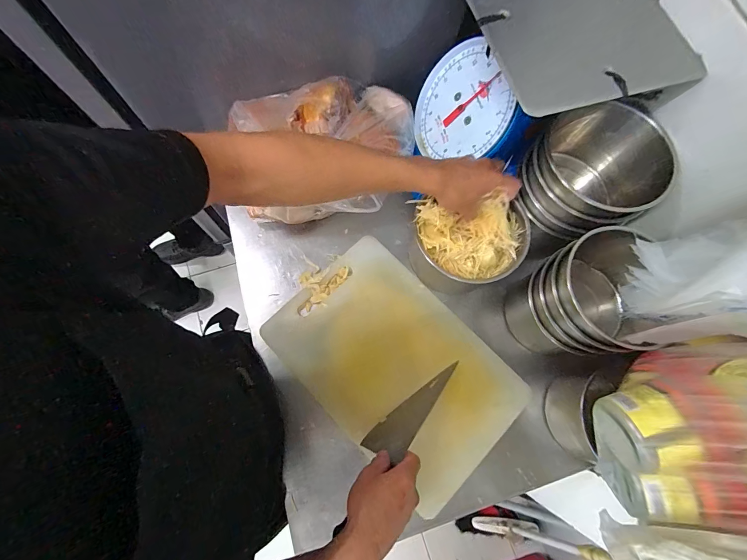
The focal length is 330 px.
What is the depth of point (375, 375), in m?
0.531
